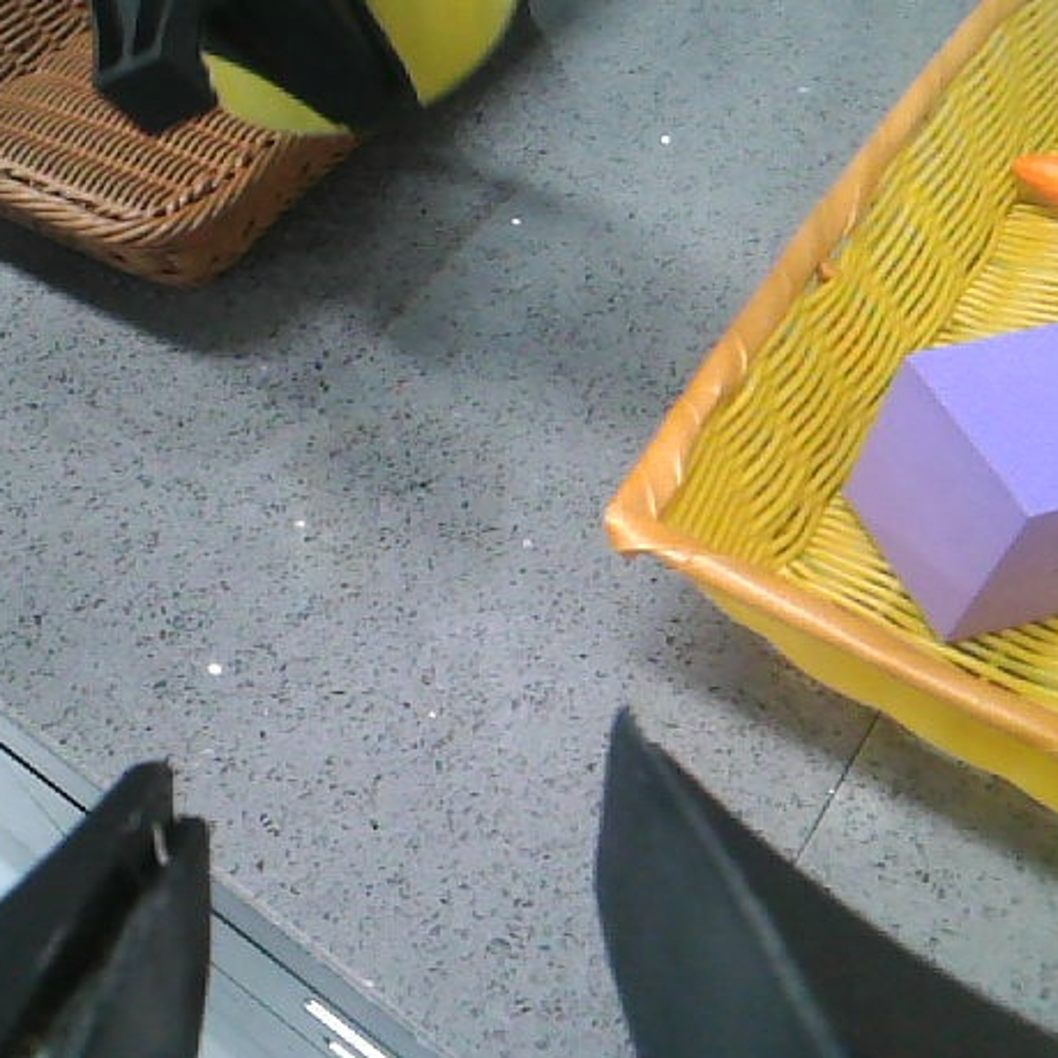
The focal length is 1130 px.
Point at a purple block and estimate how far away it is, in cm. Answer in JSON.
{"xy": [983, 485], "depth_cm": 29.7}
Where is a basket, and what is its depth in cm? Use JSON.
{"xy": [920, 252], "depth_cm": 41.1}
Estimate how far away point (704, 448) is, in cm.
31.4
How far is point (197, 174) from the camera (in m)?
0.51
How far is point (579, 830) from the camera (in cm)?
32.7
